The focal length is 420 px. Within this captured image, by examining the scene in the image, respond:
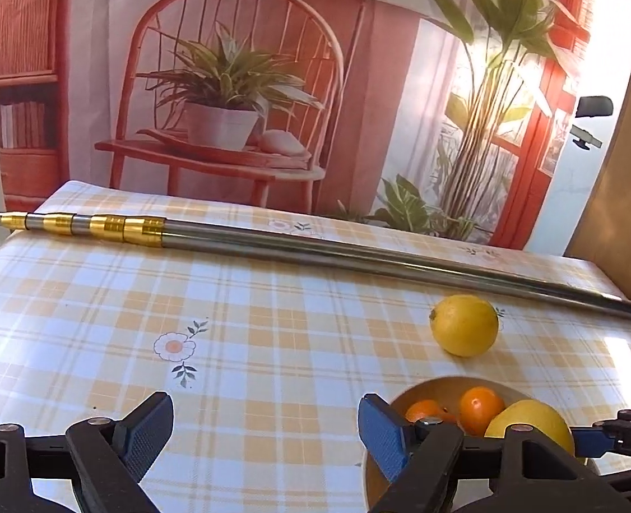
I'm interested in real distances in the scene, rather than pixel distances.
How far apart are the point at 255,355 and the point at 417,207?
25.36 inches

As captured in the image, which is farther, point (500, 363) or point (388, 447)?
point (500, 363)

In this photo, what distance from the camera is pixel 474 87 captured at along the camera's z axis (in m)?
0.737

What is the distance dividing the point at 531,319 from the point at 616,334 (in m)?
0.170

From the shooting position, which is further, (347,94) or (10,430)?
(347,94)

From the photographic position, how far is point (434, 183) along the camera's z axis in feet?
2.758

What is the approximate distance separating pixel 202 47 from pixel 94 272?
524 millimetres

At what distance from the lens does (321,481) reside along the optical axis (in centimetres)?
22.6

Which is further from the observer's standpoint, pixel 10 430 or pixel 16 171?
pixel 16 171

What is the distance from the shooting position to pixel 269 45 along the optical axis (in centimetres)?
69.2

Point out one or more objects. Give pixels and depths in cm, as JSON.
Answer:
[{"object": "checked tablecloth", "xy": [248, 349], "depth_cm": 31.1}]

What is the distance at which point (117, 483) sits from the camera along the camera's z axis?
6.3 centimetres

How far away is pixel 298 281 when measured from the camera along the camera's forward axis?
40.3 centimetres

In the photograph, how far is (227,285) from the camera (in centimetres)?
37.3

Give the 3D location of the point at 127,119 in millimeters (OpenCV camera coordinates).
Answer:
(-361, -280, 741)

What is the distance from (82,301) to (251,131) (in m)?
0.548

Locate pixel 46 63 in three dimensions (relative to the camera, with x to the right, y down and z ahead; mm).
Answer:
(-516, -408, 649)

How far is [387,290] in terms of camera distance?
42.7 cm
